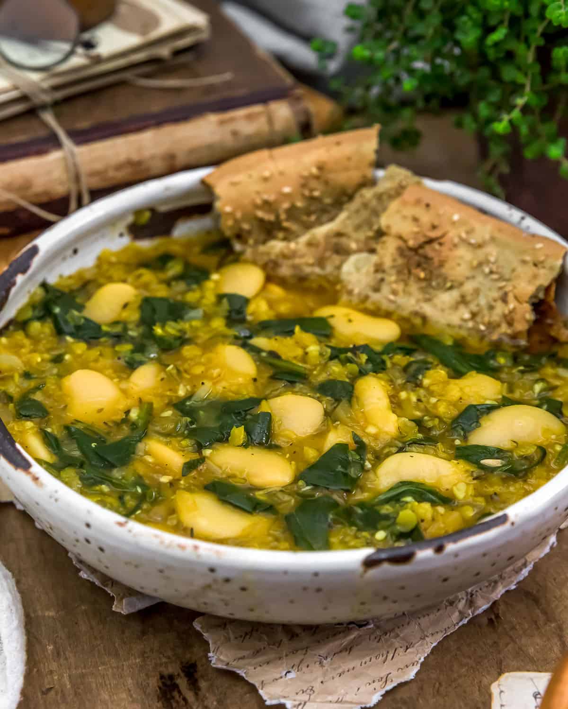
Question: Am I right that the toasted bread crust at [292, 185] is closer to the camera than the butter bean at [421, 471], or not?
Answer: no

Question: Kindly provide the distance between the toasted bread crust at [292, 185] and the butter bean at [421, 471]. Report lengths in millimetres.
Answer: 150 mm

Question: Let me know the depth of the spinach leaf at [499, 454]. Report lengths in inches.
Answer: I'd estimate 15.7 in.

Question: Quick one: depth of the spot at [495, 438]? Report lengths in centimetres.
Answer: That's 40.5 cm.

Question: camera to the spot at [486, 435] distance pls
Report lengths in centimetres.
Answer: 40.7 cm from the camera.

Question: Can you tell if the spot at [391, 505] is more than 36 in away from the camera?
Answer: no

